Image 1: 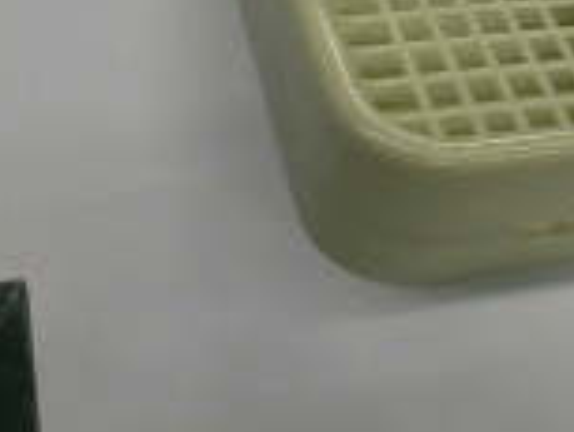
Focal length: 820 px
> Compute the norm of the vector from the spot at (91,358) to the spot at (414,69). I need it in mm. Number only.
87
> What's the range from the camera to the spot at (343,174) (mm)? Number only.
148
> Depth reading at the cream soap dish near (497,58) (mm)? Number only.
178
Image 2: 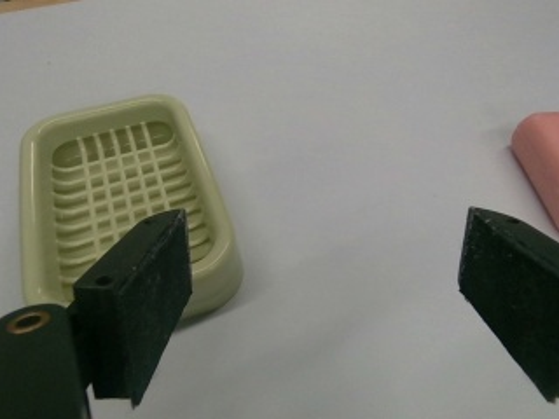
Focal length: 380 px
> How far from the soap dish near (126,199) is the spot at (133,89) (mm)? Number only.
115
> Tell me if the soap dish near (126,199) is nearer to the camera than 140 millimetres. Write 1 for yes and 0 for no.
0
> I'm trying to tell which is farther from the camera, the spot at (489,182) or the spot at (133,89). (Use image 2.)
spot at (133,89)
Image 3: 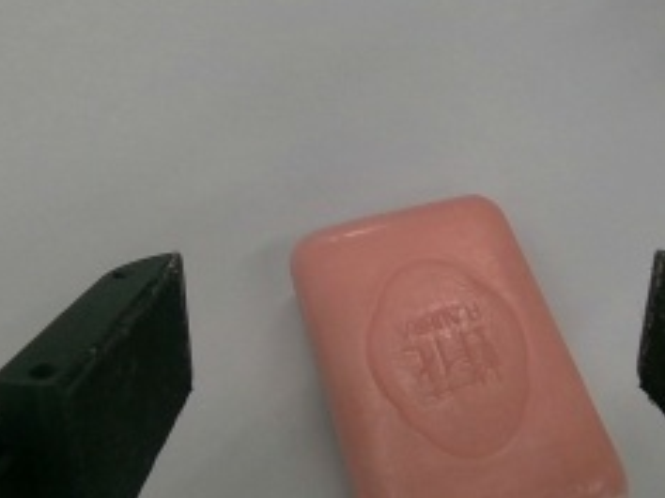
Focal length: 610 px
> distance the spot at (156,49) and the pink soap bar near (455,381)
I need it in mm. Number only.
150
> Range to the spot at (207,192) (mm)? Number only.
179
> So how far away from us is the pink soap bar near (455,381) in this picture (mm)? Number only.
123
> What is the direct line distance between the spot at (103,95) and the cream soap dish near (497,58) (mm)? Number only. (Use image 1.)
86
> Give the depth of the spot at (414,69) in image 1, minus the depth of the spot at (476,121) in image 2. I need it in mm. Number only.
-85
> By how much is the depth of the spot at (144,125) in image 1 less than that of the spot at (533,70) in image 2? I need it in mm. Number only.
112
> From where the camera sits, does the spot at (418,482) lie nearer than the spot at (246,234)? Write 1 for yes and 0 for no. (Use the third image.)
1
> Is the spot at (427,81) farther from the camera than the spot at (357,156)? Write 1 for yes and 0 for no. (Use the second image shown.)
1
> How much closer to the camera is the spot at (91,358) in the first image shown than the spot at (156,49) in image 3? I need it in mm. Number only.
61
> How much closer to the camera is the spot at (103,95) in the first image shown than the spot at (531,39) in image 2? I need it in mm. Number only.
134
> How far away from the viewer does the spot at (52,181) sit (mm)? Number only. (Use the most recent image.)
182
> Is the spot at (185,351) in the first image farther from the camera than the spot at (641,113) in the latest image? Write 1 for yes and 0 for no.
0
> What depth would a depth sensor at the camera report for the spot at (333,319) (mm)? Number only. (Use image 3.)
132
